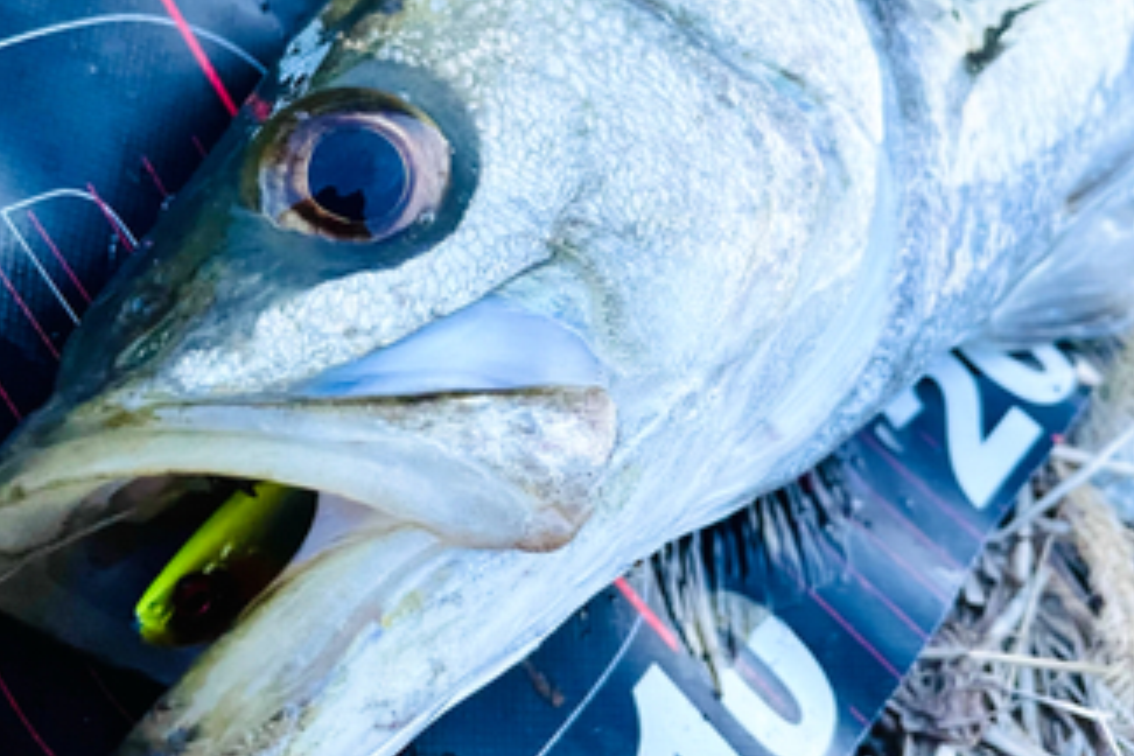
<question>Depth of the green soft lure near x=225, y=565 from the viewer?
A: 8.4 in
B: 3.9 in</question>
<answer>A</answer>
